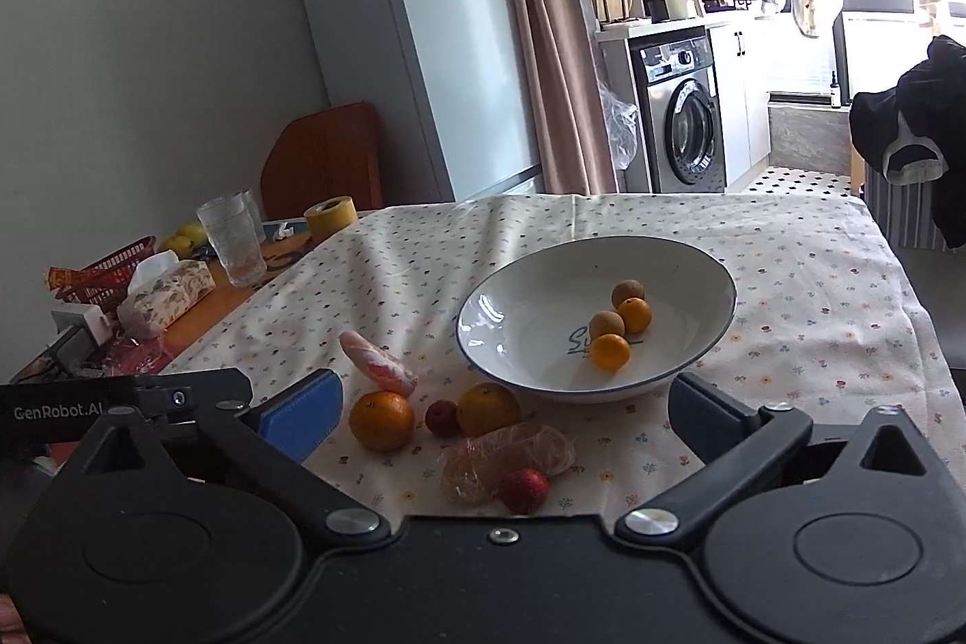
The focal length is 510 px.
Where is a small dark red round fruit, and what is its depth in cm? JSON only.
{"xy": [440, 420], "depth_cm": 31.3}
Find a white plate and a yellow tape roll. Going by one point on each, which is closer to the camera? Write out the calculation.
White plate: pixel (523, 321), depth ≈ 40.7 cm
Yellow tape roll: pixel (330, 216), depth ≈ 72.9 cm
Compare the depths: 40.7 < 72.9
Closer: white plate
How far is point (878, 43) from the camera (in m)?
1.890
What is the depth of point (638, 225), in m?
0.549
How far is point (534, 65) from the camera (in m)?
1.334
